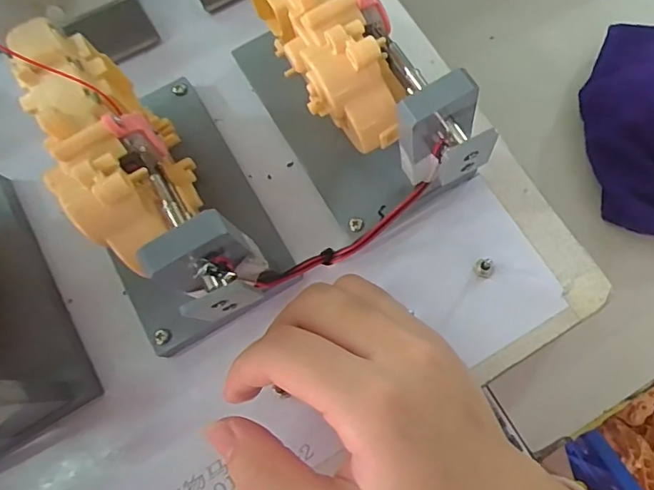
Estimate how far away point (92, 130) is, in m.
0.185
